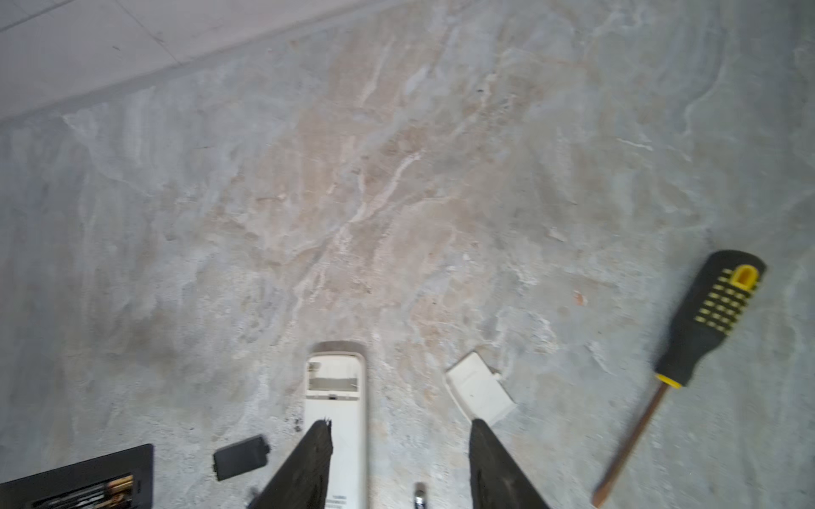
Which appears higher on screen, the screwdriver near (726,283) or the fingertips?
the screwdriver near (726,283)
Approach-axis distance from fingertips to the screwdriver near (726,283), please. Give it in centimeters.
10.3 centimeters
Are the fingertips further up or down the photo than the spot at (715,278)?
down
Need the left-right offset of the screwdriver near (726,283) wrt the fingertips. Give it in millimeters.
right: 222 millimeters
